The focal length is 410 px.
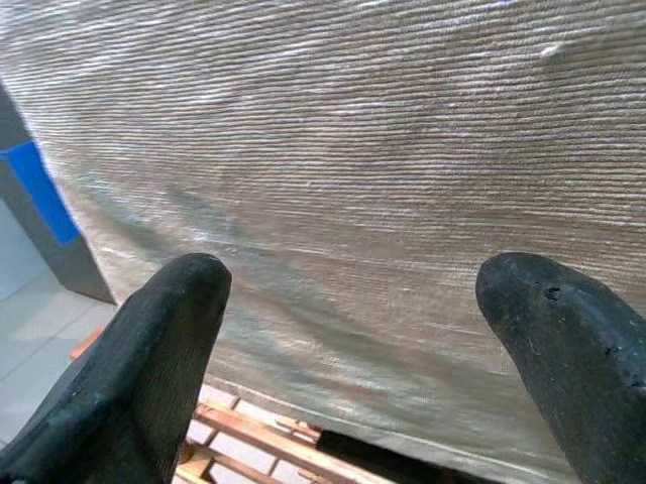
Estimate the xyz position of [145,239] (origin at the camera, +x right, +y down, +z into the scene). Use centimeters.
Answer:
(-9.6, 0.1, 22.0)

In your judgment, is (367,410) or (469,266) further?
(367,410)

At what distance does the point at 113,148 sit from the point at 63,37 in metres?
0.05

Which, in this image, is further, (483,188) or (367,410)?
(367,410)

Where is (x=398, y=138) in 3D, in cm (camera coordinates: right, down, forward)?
(2.2, -2.9, 12.1)

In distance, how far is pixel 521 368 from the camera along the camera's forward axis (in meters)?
0.09

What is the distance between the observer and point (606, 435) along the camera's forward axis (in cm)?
6.4

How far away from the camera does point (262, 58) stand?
0.12m

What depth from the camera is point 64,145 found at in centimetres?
19.8

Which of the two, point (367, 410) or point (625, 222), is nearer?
point (625, 222)

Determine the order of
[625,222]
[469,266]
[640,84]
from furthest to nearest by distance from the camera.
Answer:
[469,266] > [625,222] > [640,84]

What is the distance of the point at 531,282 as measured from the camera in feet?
0.26

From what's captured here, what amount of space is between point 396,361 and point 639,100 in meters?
0.15

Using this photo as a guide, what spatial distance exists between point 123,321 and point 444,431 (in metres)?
0.22

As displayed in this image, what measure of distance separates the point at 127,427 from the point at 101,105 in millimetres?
152

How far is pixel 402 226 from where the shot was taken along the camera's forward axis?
142 millimetres

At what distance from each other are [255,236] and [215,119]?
0.180 feet

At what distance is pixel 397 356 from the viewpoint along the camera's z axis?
0.20m

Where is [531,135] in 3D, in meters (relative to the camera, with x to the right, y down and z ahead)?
(0.054, -0.027, 0.106)

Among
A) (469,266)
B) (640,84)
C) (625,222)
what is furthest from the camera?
(469,266)

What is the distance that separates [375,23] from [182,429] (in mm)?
104

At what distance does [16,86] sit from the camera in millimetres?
186

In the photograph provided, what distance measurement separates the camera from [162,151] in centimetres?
16.9
